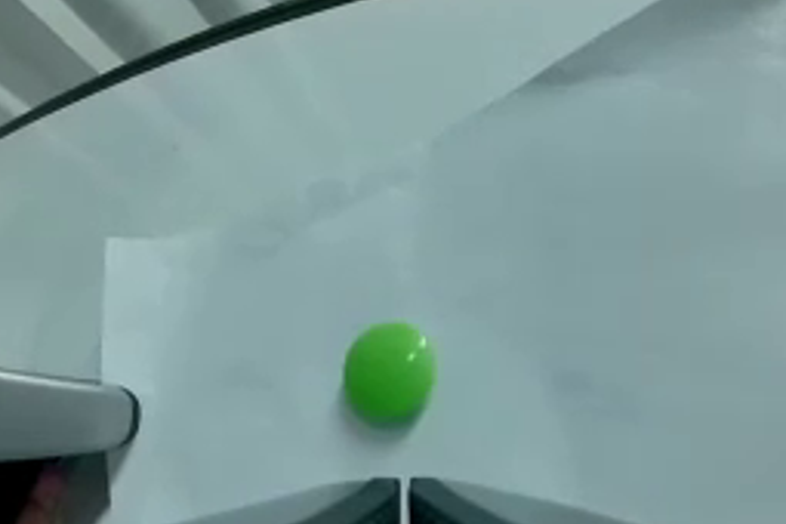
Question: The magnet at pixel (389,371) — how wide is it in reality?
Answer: 1.1 inches.

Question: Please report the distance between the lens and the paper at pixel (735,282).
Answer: 4.6 inches.

